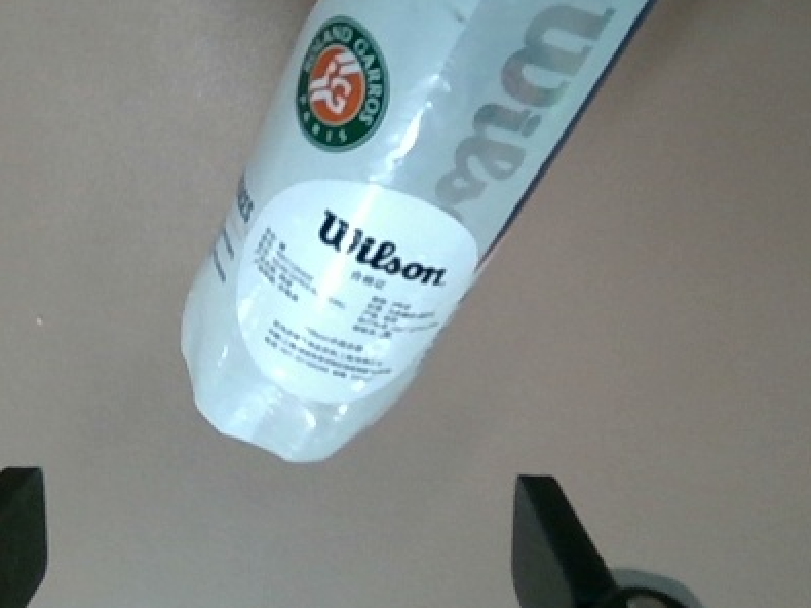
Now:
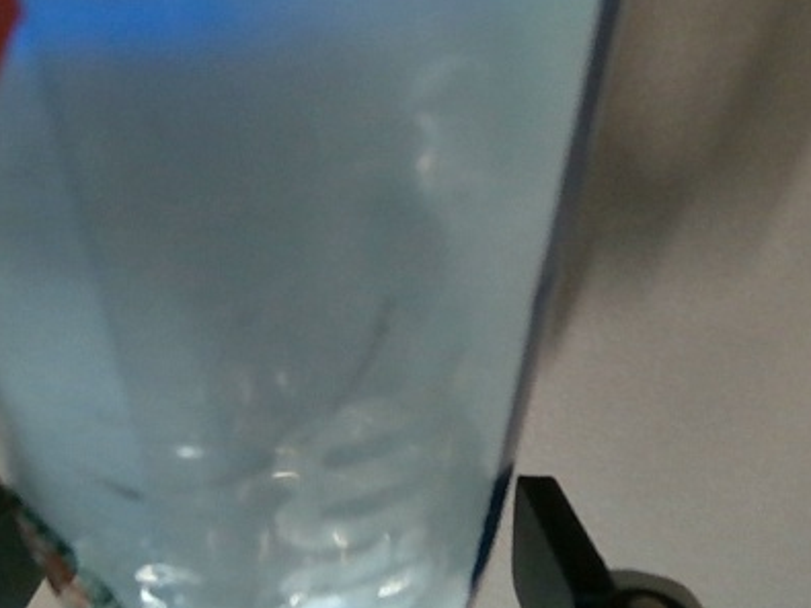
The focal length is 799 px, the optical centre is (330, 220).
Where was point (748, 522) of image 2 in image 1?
[594, 392]
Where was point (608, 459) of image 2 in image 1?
[533, 302]
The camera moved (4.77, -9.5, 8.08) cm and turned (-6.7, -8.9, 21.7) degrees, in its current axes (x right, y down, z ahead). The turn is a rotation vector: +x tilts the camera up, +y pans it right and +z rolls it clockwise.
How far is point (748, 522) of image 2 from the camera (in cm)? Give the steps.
Same point in image 1: (594, 392)
Lens distortion: small
Corrected for the turn = (594, 392) rotated by (6.7, 8.9, -21.7) degrees = (765, 167)
Parallax in y = 167 - 522 = -355 px
Pixels from centre = 167 - 220 = -53 px
Depth = (focal length * move down - pixels from centre * move ahead) / parallax = (799 * (-9.5) - (-53) * 8.08) / (-355) = (-7590.5 - (-428.24)) / (-355) = -7162.26 / (-355) = 20.2 cm
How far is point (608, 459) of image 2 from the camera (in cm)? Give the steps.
Same point in image 1: (533, 302)
Lens distortion: small
Corrected for the turn = (533, 302) rotated by (6.7, 8.9, -21.7) degrees = (668, 103)
Parallax in y = 103 - 459 = -356 px
Pixels from centre = 103 - 220 = -117 px
Depth = (focal length * move down - pixels from centre * move ahead) / parallax = (799 * (-9.5) - (-117) * 8.08) / (-356) = (-7590.5 - (-945.36)) / (-356) = -6645.14 / (-356) = 18.7 cm
